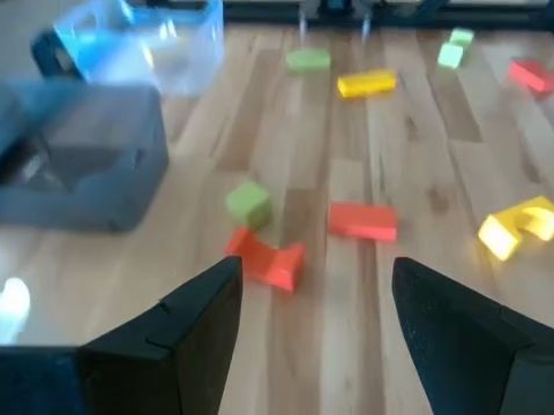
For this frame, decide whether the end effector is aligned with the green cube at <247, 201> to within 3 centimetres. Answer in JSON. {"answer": false}
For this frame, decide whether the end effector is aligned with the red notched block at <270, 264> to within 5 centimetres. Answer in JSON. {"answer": false}
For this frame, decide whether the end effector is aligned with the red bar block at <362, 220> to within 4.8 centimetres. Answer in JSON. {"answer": false}
